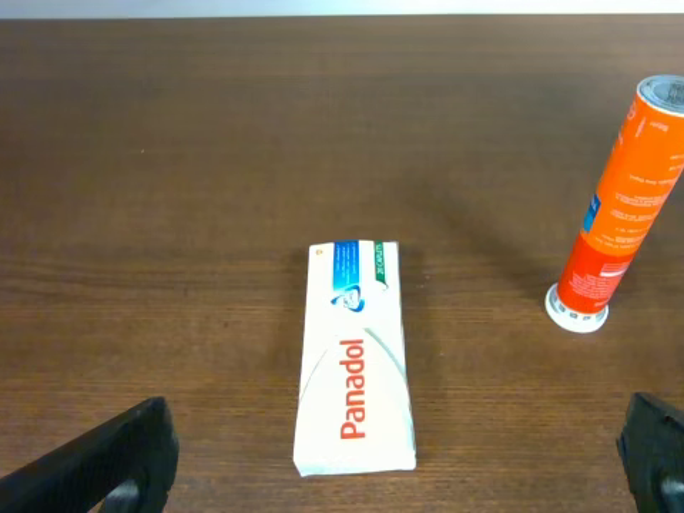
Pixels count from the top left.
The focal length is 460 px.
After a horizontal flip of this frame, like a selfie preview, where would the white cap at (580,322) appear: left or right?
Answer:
left
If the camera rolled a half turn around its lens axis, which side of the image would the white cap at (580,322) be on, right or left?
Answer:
left
